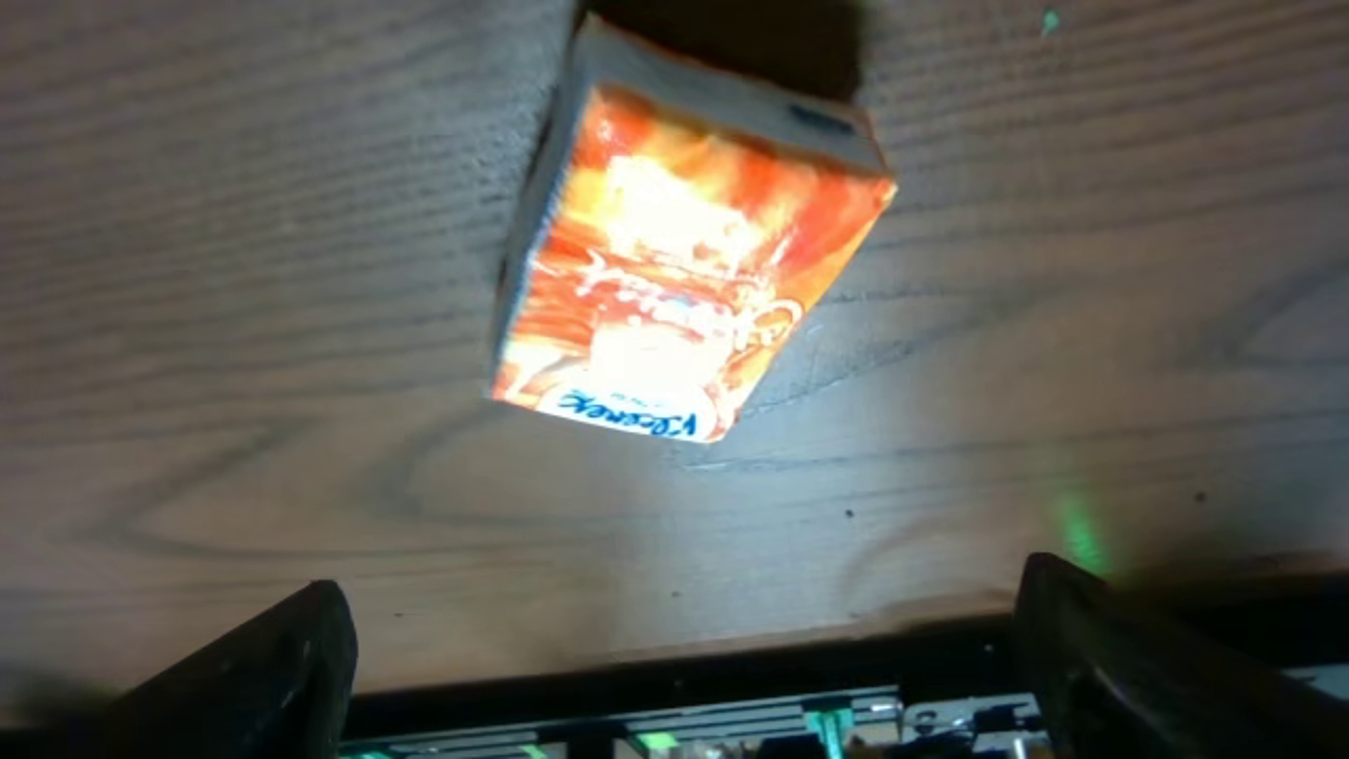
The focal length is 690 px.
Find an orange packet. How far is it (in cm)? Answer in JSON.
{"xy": [709, 186], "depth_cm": 10.2}
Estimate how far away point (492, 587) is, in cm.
26.2
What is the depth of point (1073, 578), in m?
0.09
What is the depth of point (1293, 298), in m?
0.16
